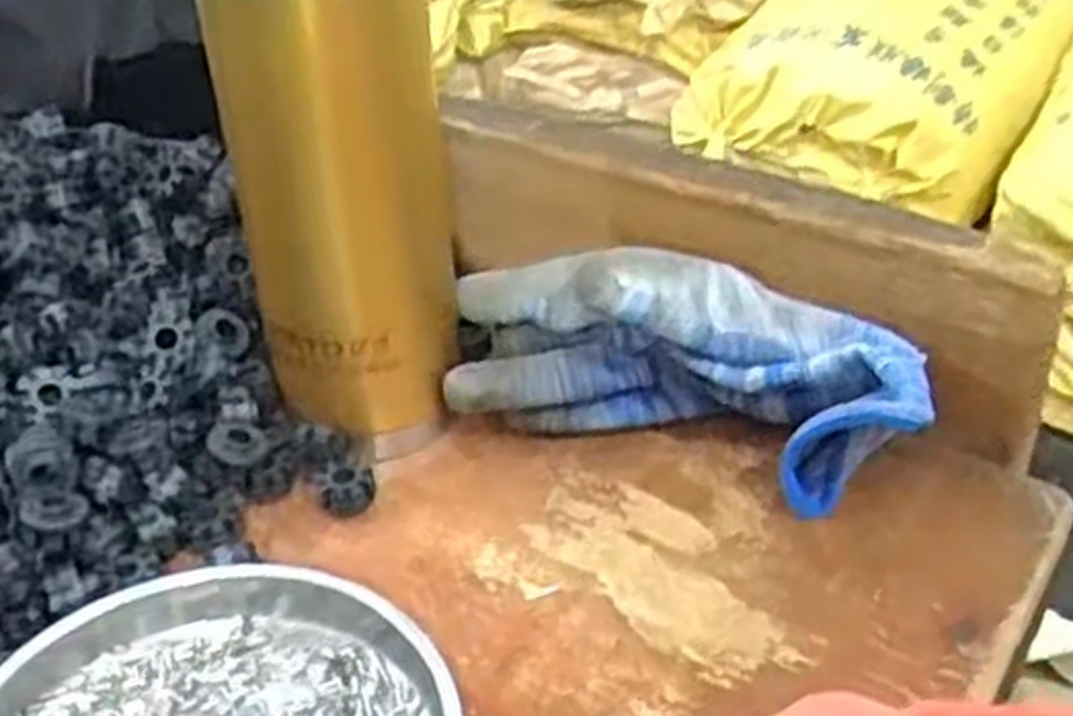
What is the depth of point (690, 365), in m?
0.411
